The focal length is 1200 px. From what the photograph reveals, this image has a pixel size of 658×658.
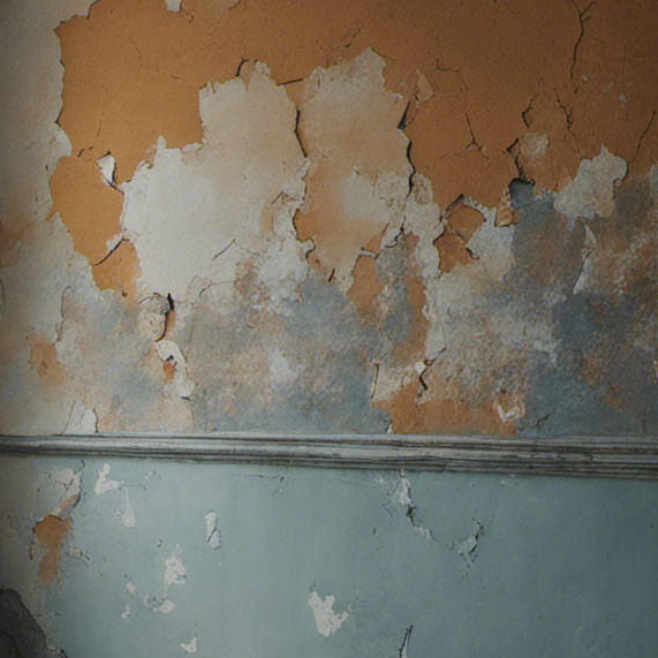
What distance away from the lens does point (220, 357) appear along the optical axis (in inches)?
143

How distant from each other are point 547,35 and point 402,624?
1720 mm

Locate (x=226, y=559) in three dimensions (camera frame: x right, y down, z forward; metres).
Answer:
(-0.31, 0.69, 3.63)

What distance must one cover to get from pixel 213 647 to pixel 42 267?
1288mm

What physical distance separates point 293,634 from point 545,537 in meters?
0.80

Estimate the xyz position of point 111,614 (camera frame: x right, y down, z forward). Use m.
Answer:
(-0.67, 0.88, 3.74)

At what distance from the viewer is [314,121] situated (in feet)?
11.5

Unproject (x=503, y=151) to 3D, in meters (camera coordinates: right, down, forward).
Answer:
(0.49, -0.50, 3.38)

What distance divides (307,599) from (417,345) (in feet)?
2.69

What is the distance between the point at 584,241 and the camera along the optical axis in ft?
10.9

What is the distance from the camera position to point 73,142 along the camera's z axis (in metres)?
3.75

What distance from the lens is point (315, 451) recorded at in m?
3.54

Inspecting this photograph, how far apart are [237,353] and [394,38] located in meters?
1.04

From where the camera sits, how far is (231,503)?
3629mm

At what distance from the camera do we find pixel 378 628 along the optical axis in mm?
3503

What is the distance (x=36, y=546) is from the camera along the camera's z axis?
3810 millimetres

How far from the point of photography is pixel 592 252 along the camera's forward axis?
10.9ft

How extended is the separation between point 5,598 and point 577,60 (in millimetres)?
2413
